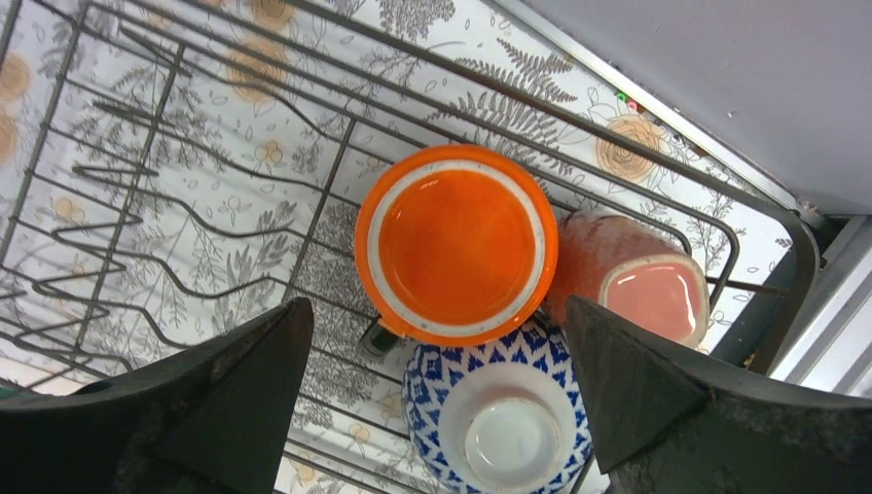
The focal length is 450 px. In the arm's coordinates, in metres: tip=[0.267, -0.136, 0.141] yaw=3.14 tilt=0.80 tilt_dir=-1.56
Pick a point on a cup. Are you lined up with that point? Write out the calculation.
Cup: at (456, 232)
Spot straight below the gripper: (440, 292)
Gap right in the image ≈ 0.006 m
Gap up in the image ≈ 0.024 m
Image right, in the arm's axes = (cos(yaw), sin(yaw)) = (cos(3.14), sin(3.14)) = (-1.000, 0.002)
Image up, in the arm's axes = (-sin(yaw), cos(yaw)) = (-0.002, -1.000)
Move = gap right * image right + gap up * image up = 0.006 * (-1.000, 0.002) + 0.024 * (-0.002, -1.000) = (-0.006, -0.024) m
Goal = tip + move = (0.267, -0.136) + (-0.006, -0.024) = (0.261, -0.160) m
Distance to move = sqrt((-0.006)^2 + (-0.024)^2) = 0.025 m
Lined up (within 0.02 m)? 0.025 >= 0.02, so no
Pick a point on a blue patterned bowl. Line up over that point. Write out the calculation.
Blue patterned bowl: at (492, 396)
Spot straight below the gripper: (440, 292)
Gap right in the image ≈ 0.024 m
Gap up in the image ≈ -0.057 m
Image right, in the arm's axes = (cos(yaw), sin(yaw)) = (cos(3.14), sin(3.14)) = (-1.000, 0.002)
Image up, in the arm's axes = (-sin(yaw), cos(yaw)) = (-0.002, -1.000)
Move = gap right * image right + gap up * image up = 0.024 * (-1.000, 0.002) + (-0.057) * (-0.002, -1.000) = (-0.024, 0.057) m
Goal = tip + move = (0.267, -0.136) + (-0.024, 0.057) = (0.243, -0.079) m
Distance to move = sqrt((-0.024)^2 + 0.057^2) = 0.062 m
Lined up before moving (within 0.02 m)? 0.062 >= 0.02, so no
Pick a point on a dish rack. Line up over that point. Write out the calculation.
Dish rack: at (135, 138)
Spot straight below the gripper: (440, 292)
Gap right in the image ≈ -0.198 m
Gap up in the image ≈ 0.083 m
Image right, in the arm's axes = (cos(yaw), sin(yaw)) = (cos(3.14), sin(3.14)) = (-1.000, 0.002)
Image up, in the arm's axes = (-sin(yaw), cos(yaw)) = (-0.002, -1.000)
Move = gap right * image right + gap up * image up = -0.198 * (-1.000, 0.002) + 0.083 * (-0.002, -1.000) = (0.198, -0.083) m
Goal = tip + move = (0.267, -0.136) + (0.198, -0.083) = (0.465, -0.219) m
Distance to move = sqrt(0.198^2 + (-0.083)^2) = 0.215 m
Lined up before moving (within 0.02 m)? 0.215 >= 0.02, so no
